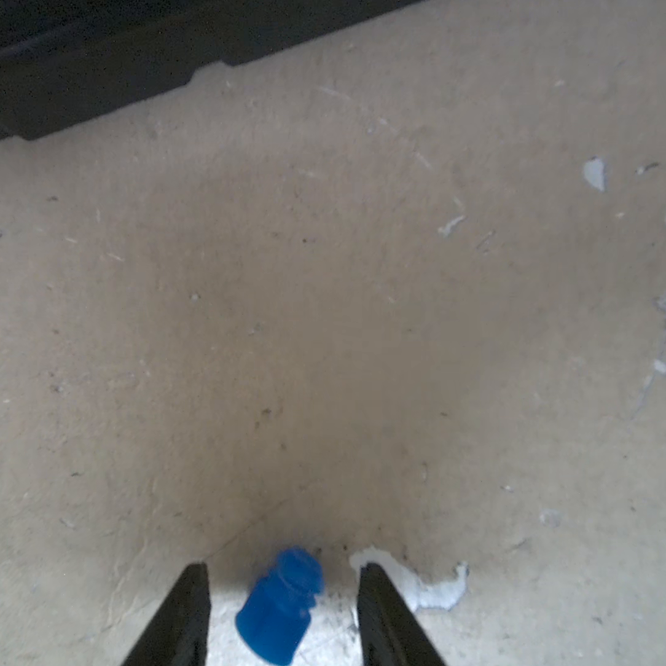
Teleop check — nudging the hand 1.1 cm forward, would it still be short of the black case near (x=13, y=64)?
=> Yes
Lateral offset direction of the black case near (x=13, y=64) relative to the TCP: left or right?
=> The black case near (x=13, y=64)? left.
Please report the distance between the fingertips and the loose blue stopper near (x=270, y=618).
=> I estimate 0.7 cm.
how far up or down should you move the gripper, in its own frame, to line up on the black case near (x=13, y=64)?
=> Go 9.8 cm up.
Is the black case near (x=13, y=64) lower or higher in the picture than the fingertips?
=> The black case near (x=13, y=64) is higher in the picture.
